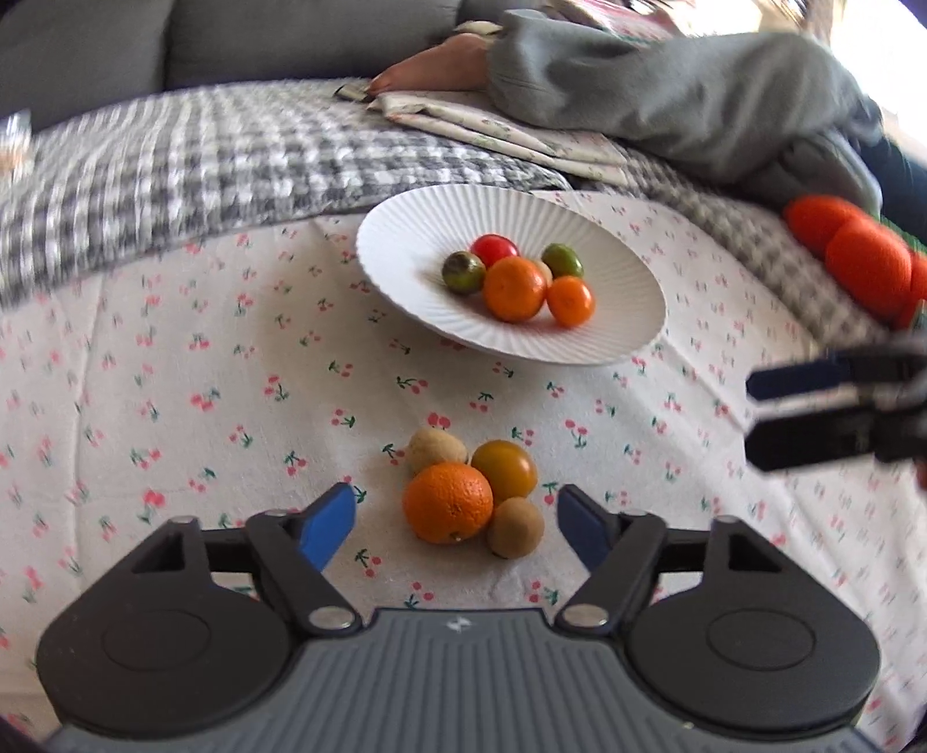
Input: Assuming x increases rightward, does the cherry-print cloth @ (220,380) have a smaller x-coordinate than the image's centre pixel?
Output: yes
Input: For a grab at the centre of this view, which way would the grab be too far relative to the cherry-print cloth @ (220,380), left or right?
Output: right
